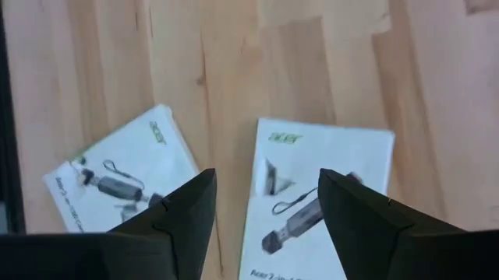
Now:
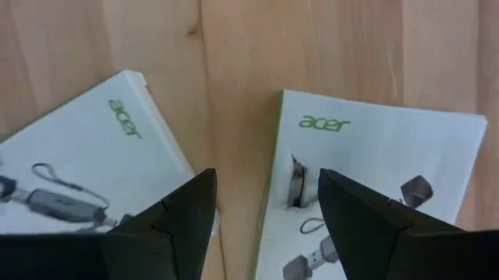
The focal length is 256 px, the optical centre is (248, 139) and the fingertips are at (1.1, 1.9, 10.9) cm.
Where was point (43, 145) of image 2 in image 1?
[110, 149]
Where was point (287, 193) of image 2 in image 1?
[263, 185]
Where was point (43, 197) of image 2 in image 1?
[107, 182]
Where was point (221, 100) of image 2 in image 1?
[218, 124]
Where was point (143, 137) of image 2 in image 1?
[168, 143]
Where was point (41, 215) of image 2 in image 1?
[105, 194]
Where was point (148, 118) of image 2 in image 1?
[171, 133]
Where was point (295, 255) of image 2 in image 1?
[269, 231]
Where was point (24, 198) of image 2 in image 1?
[97, 183]
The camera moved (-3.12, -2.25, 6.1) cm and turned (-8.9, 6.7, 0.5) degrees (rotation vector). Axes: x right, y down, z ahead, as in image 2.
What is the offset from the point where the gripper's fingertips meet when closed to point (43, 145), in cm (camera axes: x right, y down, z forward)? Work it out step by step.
In image 1: (110, 149)
Lens distortion: small
Corrected for the turn = (110, 149) rotated by (8.9, -6.7, -0.5) degrees = (67, 110)
Disparity in y = 110 - 145 = -35 px
Pixels from centre = 110 - 139 = -29 px
Depth = (focal length * move down - pixels from centre * move ahead) / disparity = (256 * (-2.25) - (-29) * 6.1) / (-35) = (-576 - (-176.9)) / (-35) = -399.1 / (-35) = 11.4 cm
Right of the camera ~ -9.3 cm
Down from the camera ~ 0.2 cm
Offset = (right, down, depth) - fingertips = (-9.3, 0.2, 11.4) - (1.1, 1.9, 10.9) = (-10.4, -1.7, 0.5) cm
Between the fingers? no
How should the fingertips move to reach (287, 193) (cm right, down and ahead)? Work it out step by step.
In image 1: (263, 185)
Lens distortion: small
Corrected for the turn = (263, 185) rotated by (8.9, -6.7, -0.5) degrees = (233, 145)
Disparity in x = 233 - 287 = -54 px
Pixels from centre = 233 - 248 = -15 px
Depth = (focal length * move right - pixels from centre * move ahead) / disparity = (256 * (-3.12) - (-15) * 6.1) / (-54) = (-798.72 - (-91.5)) / (-54) = -707.22 / (-54) = 13.1 cm
Right of the camera = (x - centre x) * depth / focal length = (287 - 248) * 13.1 / 256 = 2.0 cm
Down from the camera = (y - centre y) * depth / focal length = (193 - 139) * 13.1 / 256 = 2.8 cm
Offset = (right, down, depth) - fingertips = (2.0, 2.8, 13.1) - (1.1, 1.9, 10.9) = (0.9, 0.9, 2.2) cm
Between the fingers? no
